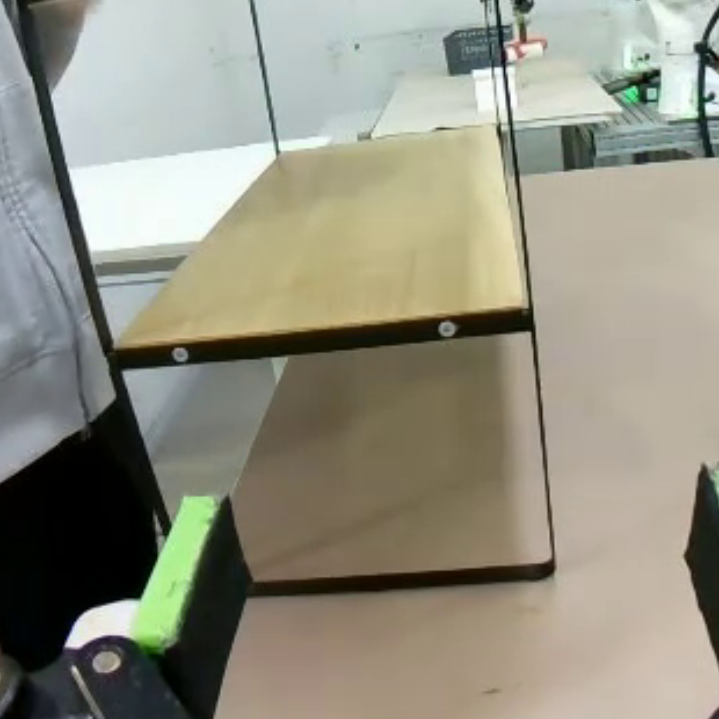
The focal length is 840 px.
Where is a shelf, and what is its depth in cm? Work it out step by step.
Pixel: (356, 240)
Opposite edges: (183, 261), (515, 221)
Span in the image = sqrt((515 - 183)^2 + (261 - 221)^2) = 334 px
Physical span: about 19.5 cm
Distance = focal length * physical span / span in the image = 840 * 19.5 / 334 = 49.0 cm
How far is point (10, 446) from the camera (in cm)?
54.3
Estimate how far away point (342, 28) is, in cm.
359.5
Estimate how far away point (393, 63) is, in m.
3.637
